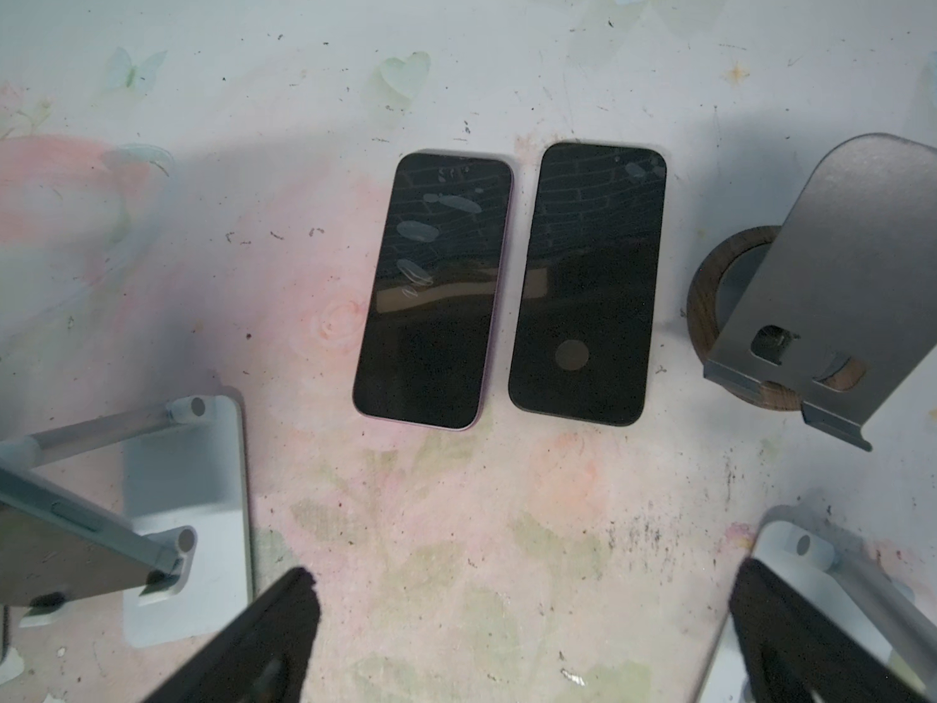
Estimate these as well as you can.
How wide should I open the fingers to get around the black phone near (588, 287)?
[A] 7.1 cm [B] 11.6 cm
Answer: A
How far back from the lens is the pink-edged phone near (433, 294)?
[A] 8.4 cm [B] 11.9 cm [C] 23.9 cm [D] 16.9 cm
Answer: C
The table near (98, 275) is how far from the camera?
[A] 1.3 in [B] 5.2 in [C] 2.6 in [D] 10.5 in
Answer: D
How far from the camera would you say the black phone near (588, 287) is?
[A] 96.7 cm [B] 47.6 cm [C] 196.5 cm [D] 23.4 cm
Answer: D
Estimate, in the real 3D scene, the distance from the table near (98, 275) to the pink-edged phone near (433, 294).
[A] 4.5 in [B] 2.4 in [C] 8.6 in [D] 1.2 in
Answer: C
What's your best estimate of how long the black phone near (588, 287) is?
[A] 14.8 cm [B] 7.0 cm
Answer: A
